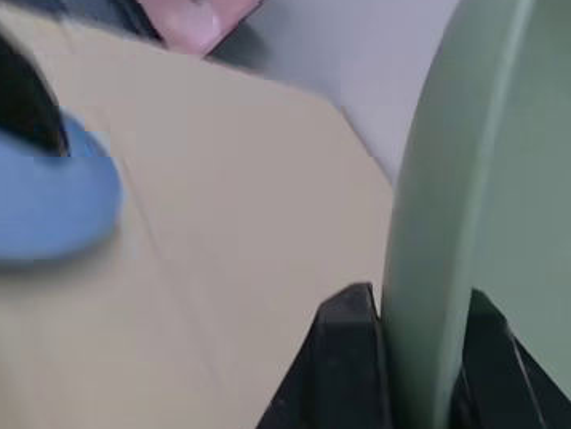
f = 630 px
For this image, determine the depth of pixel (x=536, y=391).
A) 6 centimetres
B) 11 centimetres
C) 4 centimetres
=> A
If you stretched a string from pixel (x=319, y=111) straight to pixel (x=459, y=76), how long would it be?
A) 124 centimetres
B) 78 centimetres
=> B
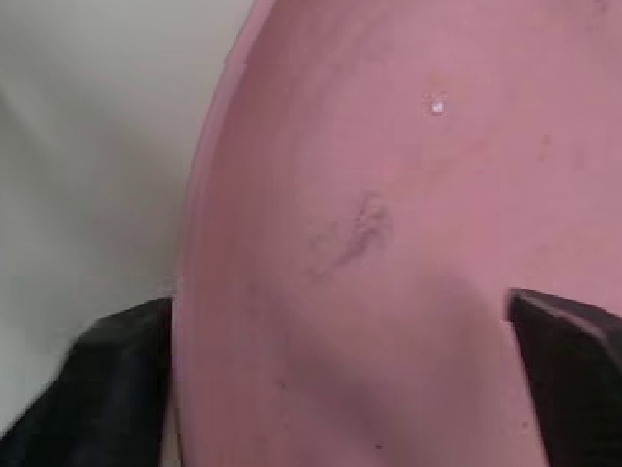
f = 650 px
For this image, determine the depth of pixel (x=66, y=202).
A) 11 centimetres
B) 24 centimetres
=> A
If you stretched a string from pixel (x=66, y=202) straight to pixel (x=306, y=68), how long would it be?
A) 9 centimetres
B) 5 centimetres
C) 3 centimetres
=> B
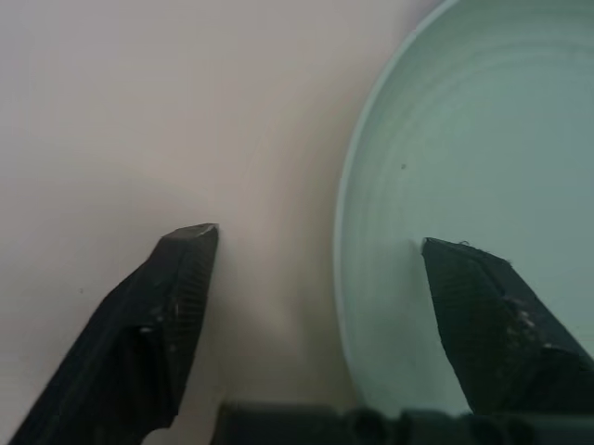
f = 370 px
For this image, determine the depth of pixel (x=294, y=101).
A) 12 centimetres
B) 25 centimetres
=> A
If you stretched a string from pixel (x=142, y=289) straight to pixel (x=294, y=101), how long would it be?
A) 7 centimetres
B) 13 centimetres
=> A
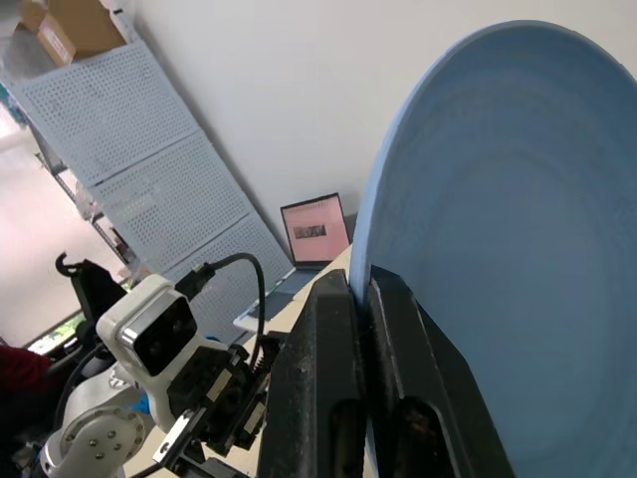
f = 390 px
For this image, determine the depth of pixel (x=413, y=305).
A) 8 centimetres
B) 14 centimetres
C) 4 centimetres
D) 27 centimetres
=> A
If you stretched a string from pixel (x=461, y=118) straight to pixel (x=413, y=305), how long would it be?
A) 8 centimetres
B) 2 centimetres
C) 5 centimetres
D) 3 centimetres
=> A
